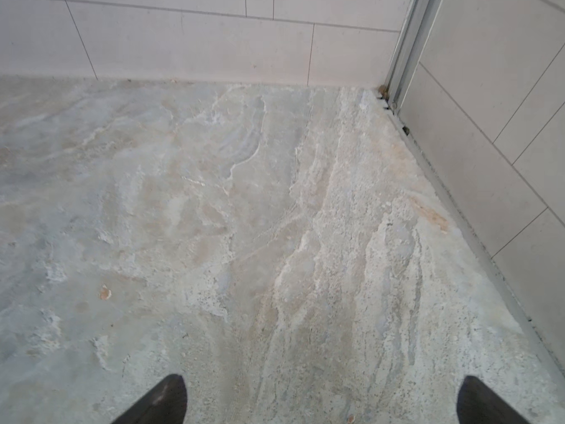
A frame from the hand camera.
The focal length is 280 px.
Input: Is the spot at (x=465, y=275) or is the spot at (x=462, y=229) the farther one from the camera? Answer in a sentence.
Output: The spot at (x=462, y=229) lies farther out.
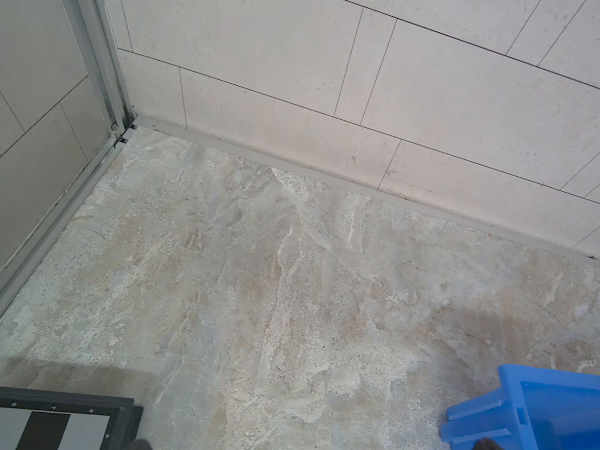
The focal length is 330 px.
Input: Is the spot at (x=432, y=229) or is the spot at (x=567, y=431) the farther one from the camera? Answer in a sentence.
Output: The spot at (x=432, y=229) lies farther out.
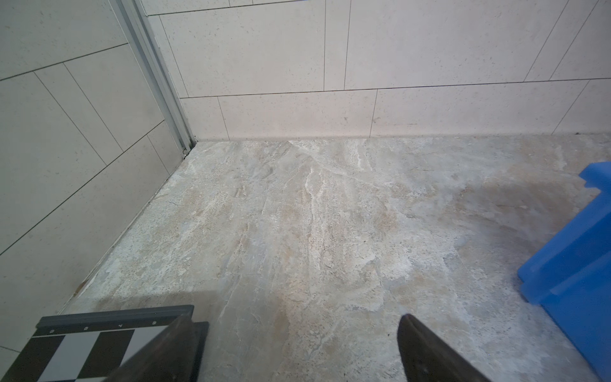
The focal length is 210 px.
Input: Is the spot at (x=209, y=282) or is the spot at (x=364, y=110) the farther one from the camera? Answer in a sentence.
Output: The spot at (x=364, y=110) lies farther out.
